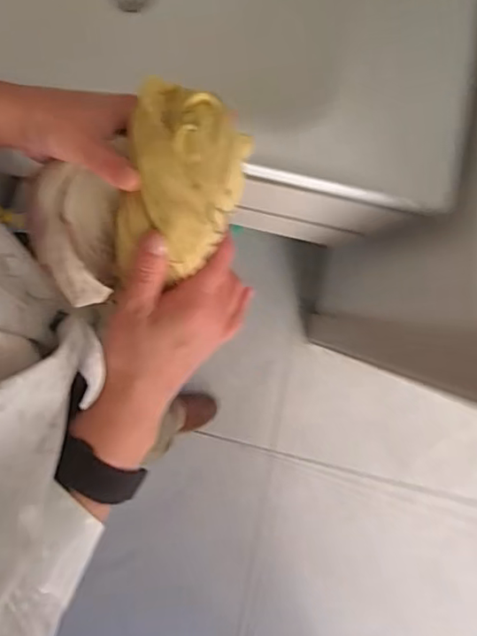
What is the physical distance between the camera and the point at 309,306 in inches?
55.49

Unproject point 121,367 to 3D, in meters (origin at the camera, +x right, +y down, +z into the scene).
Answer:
(-0.076, 0.028, 0.354)

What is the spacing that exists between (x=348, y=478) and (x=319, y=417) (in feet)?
0.49

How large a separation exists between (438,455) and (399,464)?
0.09m

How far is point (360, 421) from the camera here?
1.43 metres

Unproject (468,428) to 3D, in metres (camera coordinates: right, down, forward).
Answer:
(0.521, 0.230, 1.429)

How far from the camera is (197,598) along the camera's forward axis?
1.45 metres

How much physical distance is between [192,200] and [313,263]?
1.10 m

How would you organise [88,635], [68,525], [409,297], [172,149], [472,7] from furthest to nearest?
1. [88,635]
2. [409,297]
3. [472,7]
4. [68,525]
5. [172,149]

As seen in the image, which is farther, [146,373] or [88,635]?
[88,635]

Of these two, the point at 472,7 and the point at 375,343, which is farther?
the point at 375,343

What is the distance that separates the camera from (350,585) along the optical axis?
4.806 feet

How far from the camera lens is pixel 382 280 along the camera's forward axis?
92.8 centimetres

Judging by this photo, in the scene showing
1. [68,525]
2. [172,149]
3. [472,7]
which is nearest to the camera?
[172,149]

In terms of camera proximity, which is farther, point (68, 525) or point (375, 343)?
point (375, 343)

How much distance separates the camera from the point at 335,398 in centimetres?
142.6

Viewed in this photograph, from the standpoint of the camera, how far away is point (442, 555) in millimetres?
1485

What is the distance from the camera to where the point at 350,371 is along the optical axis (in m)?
1.41

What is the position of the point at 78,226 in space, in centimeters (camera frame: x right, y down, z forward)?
(-11.4, -6.5, 37.0)

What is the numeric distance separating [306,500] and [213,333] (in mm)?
1157

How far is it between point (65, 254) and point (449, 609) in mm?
1377

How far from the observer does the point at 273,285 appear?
1435mm

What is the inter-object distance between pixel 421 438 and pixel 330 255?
1.553 ft
